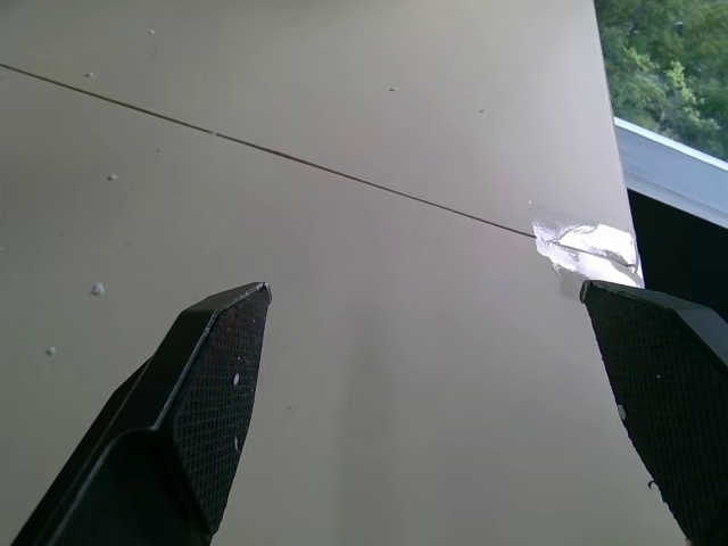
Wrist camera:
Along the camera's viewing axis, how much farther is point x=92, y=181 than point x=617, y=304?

94 millimeters.

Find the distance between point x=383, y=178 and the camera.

229 millimeters from the camera.

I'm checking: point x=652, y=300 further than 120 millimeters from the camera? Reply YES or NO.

NO

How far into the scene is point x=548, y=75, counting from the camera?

Maybe 338 millimeters.

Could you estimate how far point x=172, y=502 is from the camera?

The camera is 62 millimeters from point x=172, y=502.

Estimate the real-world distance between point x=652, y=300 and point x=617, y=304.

approx 10 millimeters

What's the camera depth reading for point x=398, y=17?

Maybe 328 millimeters.

